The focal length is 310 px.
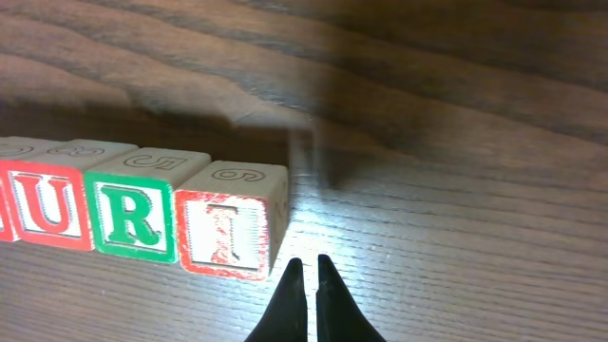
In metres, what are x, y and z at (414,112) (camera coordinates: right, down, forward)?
(0.038, -0.019, 0.104)

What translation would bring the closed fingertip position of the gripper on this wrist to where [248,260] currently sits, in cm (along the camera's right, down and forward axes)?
(-1.6, -0.6, 0.1)

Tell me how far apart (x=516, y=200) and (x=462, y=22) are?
6.4 centimetres

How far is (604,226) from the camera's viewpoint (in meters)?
0.107

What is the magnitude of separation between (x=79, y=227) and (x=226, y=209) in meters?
0.053

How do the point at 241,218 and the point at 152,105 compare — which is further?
the point at 152,105

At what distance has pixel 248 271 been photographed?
9.7 cm

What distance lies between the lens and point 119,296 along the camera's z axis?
151 mm

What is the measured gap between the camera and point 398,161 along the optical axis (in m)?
0.110

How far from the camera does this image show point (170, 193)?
0.092 metres

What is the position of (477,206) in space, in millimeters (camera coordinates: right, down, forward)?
(64, 13, 111)

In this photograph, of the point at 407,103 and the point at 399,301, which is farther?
the point at 399,301

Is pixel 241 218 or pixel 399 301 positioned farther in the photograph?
pixel 399 301

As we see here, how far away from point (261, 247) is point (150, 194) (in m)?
0.037

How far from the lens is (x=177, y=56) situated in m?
0.109

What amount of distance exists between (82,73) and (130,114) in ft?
0.077

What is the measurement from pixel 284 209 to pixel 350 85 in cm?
4.9

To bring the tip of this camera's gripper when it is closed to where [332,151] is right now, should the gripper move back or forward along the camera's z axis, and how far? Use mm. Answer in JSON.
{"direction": "forward", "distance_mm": 17}

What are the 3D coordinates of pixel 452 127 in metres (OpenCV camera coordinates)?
(0.051, -0.014, 0.104)

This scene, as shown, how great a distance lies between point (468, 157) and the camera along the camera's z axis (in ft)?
0.347

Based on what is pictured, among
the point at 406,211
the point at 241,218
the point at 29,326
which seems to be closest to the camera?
the point at 241,218

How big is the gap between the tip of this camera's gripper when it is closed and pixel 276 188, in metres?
0.030

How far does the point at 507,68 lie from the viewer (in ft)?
0.314

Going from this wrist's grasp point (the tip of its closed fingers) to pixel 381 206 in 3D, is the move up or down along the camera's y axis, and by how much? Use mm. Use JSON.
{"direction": "up", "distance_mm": 21}

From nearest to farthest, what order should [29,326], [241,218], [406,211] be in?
1. [241,218]
2. [406,211]
3. [29,326]

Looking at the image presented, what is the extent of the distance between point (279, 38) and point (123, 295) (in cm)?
14.1

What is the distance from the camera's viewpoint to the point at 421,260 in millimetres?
121
